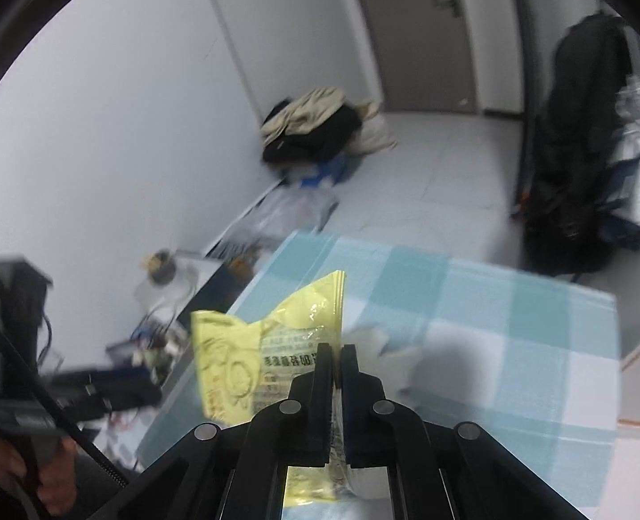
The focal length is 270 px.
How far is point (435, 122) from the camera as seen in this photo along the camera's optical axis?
1.745m

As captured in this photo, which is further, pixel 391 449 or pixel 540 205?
pixel 540 205

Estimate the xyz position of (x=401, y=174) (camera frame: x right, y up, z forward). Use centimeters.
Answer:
(39.8, 43.3, 128.4)

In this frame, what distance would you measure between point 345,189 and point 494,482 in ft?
4.340

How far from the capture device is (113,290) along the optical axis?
31.12 inches

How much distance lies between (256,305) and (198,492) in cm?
28.4

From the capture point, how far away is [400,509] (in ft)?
0.139

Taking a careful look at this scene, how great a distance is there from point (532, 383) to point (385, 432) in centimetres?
18.9

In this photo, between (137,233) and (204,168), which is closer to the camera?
(137,233)

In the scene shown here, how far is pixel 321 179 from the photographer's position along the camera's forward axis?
1.344 m

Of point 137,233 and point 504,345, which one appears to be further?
point 137,233

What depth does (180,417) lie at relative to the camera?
0.236 metres

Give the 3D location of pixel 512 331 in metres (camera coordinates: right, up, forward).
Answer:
(0.176, -0.062, 0.201)

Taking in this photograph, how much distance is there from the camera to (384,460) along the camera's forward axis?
6.2 cm

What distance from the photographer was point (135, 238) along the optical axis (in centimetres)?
84.5

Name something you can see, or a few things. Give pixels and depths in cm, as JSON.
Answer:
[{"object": "yellow wrapper", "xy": [258, 351], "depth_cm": 15.0}, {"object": "table", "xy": [529, 328], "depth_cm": 19.4}]

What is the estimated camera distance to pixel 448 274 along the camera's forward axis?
0.881 ft

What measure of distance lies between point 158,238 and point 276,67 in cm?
105.1
